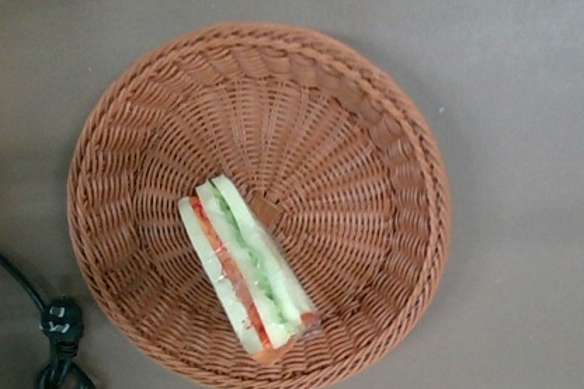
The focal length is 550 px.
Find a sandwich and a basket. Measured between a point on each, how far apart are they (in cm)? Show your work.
Sandwich: at (247, 266), depth ≈ 39.1 cm
Basket: at (361, 125), depth ≈ 42.9 cm
Difference in the image plane ≈ 13.7 cm
Depth difference = 42.9 − 39.1 = 3.8 cm
Distance = √(difference in the image plane² + depth difference²) = √(13.7² + 3.8²) = 14.2 cm
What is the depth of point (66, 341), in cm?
49.6
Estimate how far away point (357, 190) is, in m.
0.45
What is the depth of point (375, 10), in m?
0.42
